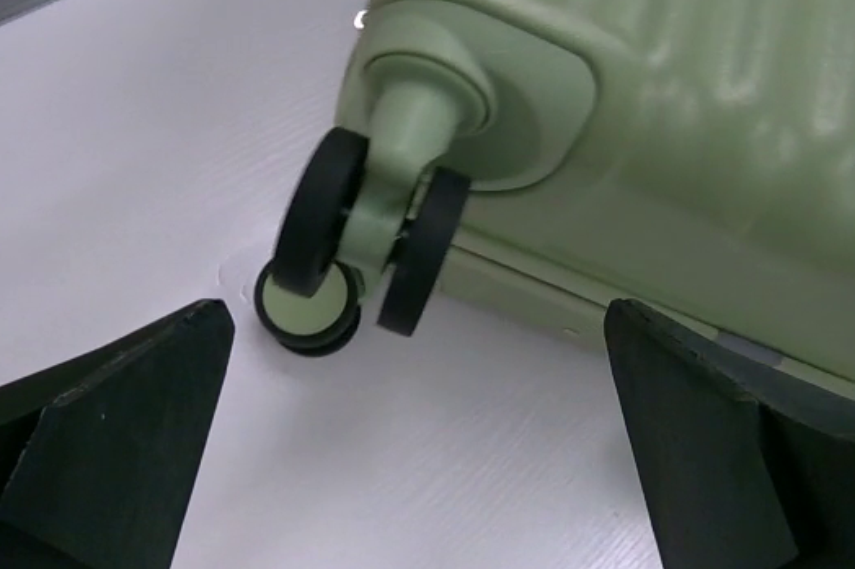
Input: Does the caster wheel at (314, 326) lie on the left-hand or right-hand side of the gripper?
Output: Left
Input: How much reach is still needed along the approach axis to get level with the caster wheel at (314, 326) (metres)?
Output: 0.105 m
